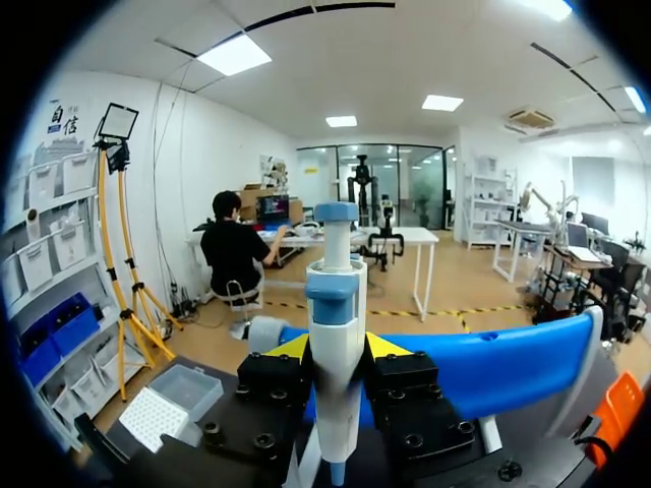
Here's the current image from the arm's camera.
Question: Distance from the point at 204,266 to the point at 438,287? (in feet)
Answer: 9.4

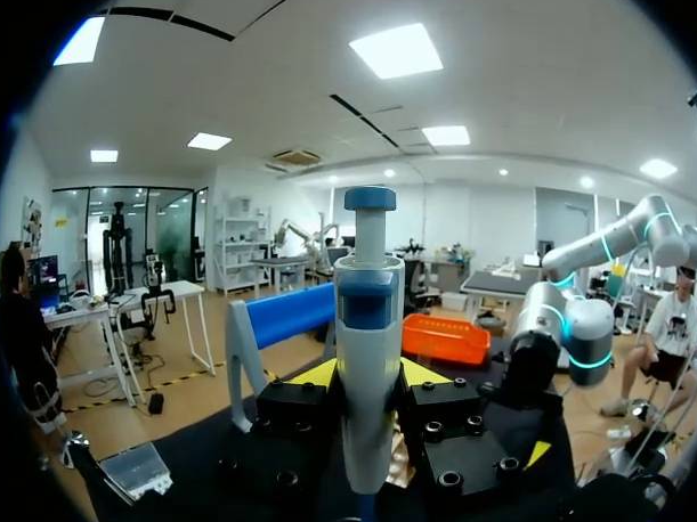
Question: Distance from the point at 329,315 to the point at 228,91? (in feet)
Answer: 8.6

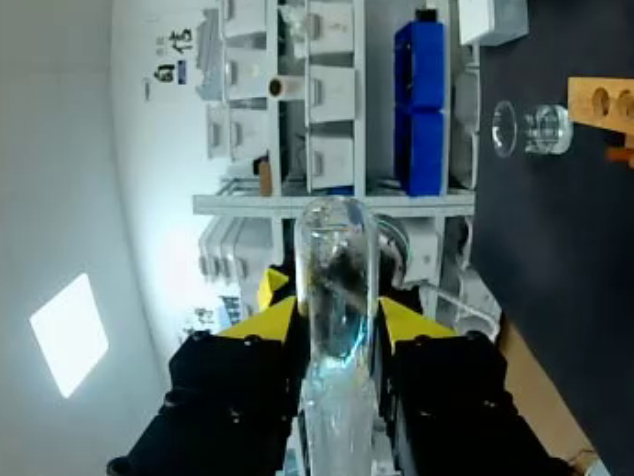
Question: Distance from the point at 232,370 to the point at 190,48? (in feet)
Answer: 8.4

